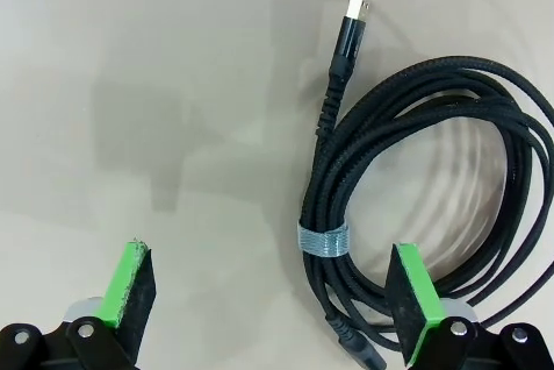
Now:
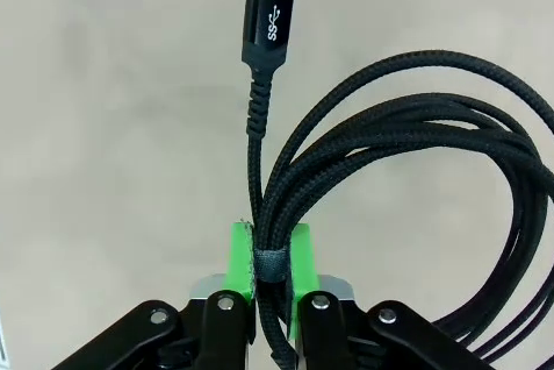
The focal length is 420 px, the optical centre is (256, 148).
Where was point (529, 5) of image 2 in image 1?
out of view
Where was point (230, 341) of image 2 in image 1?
on the gripper
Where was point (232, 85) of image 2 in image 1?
out of view
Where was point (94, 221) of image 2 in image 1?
out of view
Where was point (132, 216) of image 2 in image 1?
out of view
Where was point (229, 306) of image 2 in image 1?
on the gripper
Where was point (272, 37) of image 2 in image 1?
moved
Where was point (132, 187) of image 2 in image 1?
out of view
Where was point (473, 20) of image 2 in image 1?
out of view
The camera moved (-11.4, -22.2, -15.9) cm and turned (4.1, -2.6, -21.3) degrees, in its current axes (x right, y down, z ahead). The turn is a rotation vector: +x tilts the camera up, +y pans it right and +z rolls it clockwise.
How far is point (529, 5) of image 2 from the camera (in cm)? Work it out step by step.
Match in image 1: out of view, so can't triangulate
Estimated depth ≈ 25.4 cm
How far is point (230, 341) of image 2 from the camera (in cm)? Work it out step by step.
Match in image 1: it moves with the camera, so can't triangulate
Estimated depth ≈ 9.3 cm
